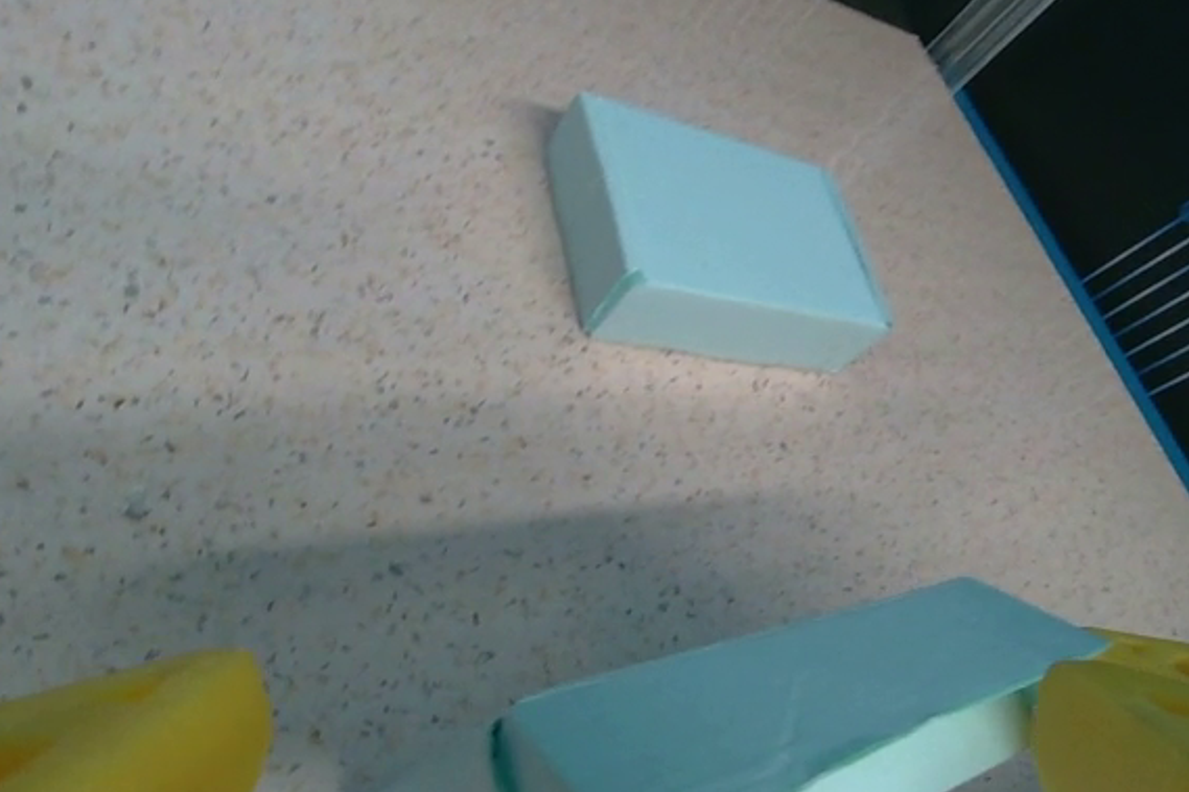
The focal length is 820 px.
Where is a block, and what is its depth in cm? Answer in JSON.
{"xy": [713, 245], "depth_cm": 34.8}
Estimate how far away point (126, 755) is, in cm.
7.1
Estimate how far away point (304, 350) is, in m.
0.269
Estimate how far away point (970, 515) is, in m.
0.424
